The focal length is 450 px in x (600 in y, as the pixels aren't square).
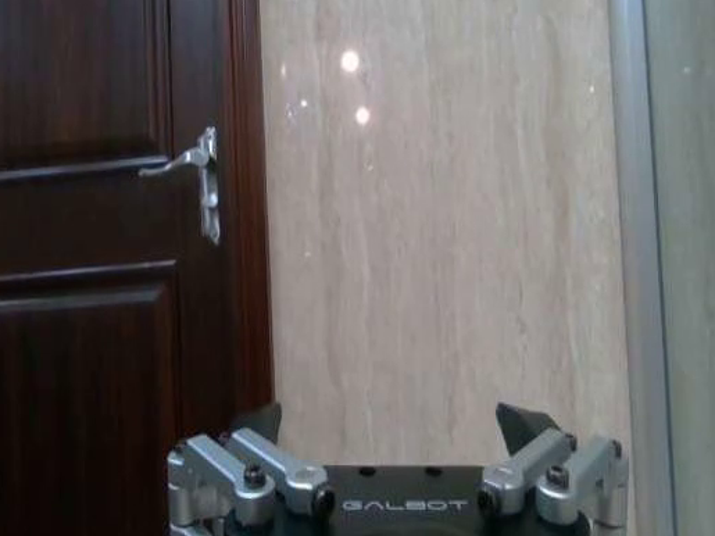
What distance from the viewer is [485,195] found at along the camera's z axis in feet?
2.179

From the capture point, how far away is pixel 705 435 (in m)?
0.612

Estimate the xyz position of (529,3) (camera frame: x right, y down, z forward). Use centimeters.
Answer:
(26.0, -29.8, 66.5)

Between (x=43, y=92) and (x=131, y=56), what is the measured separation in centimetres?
17.0

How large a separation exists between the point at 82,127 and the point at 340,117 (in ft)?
1.604

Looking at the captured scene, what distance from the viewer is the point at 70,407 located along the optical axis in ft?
2.646

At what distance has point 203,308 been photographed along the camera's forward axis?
78.9 centimetres

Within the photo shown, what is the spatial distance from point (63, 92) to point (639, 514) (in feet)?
3.530

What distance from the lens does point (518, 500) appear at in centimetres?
13.5

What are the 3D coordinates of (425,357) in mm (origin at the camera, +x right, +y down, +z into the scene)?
(102, 100, 663)

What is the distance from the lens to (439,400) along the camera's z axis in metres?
0.660

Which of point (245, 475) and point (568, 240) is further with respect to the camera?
point (568, 240)

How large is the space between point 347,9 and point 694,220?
1.813 feet

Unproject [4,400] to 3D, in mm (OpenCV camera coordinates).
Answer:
(-636, 180, 815)

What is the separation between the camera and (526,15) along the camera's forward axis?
2.182 feet

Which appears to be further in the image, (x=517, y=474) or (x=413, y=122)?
(x=413, y=122)

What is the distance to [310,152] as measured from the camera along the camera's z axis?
0.681 metres

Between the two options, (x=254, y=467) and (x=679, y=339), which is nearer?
(x=254, y=467)

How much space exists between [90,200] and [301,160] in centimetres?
41.4

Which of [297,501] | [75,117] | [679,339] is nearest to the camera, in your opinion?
[297,501]

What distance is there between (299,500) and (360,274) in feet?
1.776

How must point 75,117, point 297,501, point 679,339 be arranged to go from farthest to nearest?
point 75,117 → point 679,339 → point 297,501

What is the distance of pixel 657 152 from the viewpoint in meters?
0.615
